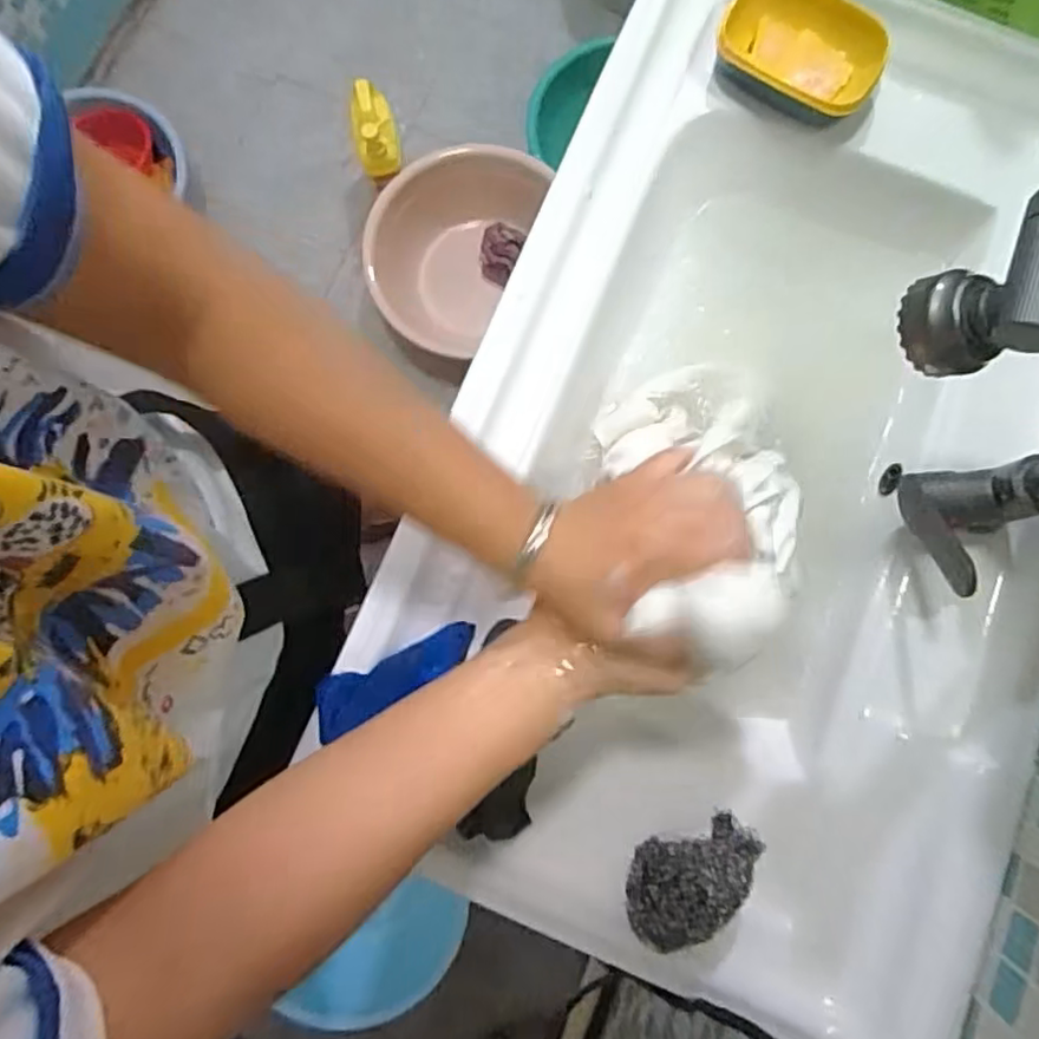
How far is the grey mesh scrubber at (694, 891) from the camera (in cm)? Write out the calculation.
Opposite edges: (728, 812), (643, 944)
Actual size ≈ 10.5 cm
Apparent size = sqrt((728 - 643)^2 + (944 - 812)^2) = 157 px
Focal length ≈ 720 px
Distance from the camera = focal length * actual size / apparent size = 720 * 10.5 / 157 = 48.2 cm
